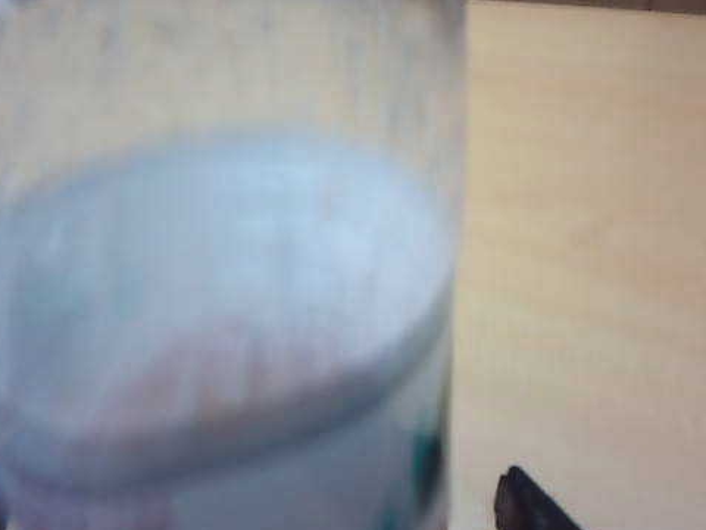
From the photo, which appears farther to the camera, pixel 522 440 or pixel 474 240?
pixel 474 240

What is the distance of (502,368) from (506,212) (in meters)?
0.112

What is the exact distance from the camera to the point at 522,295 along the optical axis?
282 mm

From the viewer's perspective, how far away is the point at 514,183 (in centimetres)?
36.2

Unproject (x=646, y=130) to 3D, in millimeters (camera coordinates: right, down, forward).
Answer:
(177, -82, 413)

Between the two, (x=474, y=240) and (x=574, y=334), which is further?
(x=474, y=240)

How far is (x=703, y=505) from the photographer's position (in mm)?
201

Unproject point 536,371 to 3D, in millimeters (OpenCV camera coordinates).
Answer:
(65, 38, 246)

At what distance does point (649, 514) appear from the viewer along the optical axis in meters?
0.199

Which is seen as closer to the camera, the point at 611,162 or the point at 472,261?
the point at 472,261

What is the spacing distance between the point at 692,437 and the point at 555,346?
5.3 cm

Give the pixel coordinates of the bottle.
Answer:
[205,321]

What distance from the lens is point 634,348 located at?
255mm

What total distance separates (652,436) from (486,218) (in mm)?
138

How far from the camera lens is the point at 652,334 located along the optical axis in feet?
0.858

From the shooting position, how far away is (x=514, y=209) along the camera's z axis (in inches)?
13.37

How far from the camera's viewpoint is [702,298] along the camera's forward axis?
0.915ft

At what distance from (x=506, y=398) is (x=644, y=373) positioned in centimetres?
5.1
